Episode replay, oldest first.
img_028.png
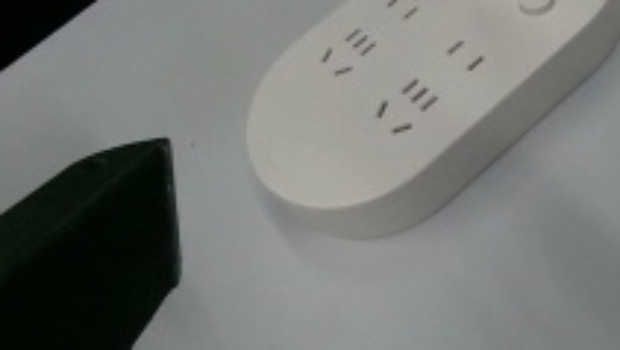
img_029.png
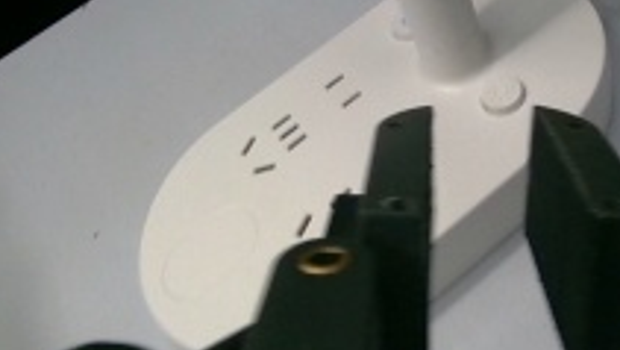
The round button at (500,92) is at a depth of 20.1 centimetres.
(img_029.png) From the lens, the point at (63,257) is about 29.9 centimetres away.
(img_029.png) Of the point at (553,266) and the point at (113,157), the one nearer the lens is the point at (553,266).
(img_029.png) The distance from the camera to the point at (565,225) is 8.2 centimetres.
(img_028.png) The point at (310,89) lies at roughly 27.6 centimetres from the camera.
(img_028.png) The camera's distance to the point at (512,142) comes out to 24.9 centimetres.
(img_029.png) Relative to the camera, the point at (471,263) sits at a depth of 20.4 centimetres.
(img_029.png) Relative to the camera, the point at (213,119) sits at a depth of 30.6 centimetres.
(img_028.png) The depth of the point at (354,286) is 25.6 centimetres.
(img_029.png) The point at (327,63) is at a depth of 24.5 centimetres.
